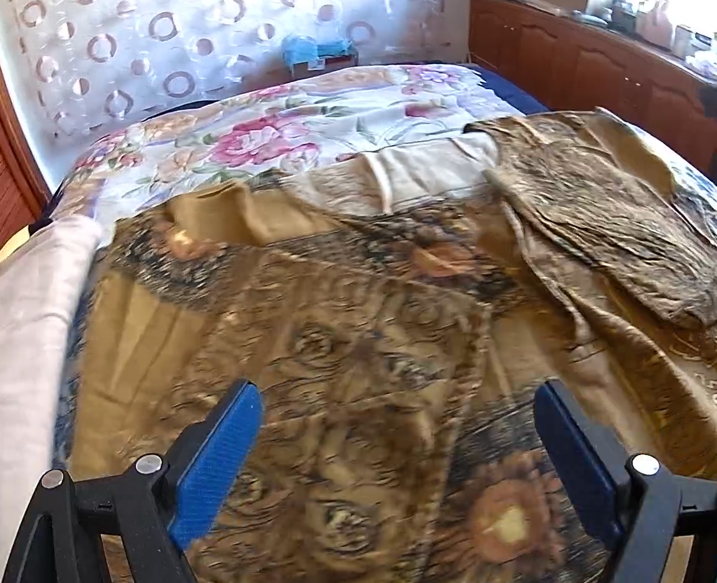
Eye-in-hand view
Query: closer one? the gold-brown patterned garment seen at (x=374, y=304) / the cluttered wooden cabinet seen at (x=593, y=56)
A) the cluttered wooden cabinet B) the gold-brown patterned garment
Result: B)
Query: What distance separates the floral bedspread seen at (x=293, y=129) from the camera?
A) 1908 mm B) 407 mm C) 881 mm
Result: C)
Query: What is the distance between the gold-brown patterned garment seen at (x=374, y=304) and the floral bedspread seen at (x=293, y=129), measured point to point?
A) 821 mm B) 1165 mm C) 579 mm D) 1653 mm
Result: A)
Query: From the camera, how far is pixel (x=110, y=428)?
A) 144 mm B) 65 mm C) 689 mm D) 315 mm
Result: A)
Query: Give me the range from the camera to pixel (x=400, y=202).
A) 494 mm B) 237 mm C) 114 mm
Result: B)
